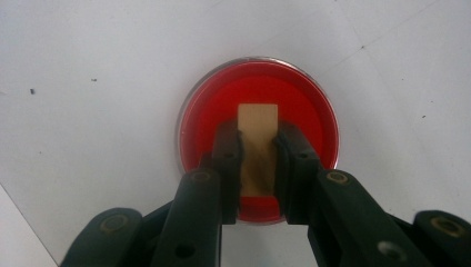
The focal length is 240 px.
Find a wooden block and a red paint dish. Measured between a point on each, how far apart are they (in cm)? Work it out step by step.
Wooden block: pixel (257, 115), depth: about 9.2 cm
Red paint dish: pixel (252, 80), depth: about 11.5 cm
Offset across the image: about 1.8 cm
Depth offset = 11.5 - 9.2 = 2.3 cm
Total distance = sqrt(offset across the image^2 + depth offset^2) = sqrt(1.8^2 + 2.3^2) = 2.9 cm
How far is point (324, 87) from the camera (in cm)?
13.2
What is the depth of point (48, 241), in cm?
11.7
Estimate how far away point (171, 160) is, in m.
0.123
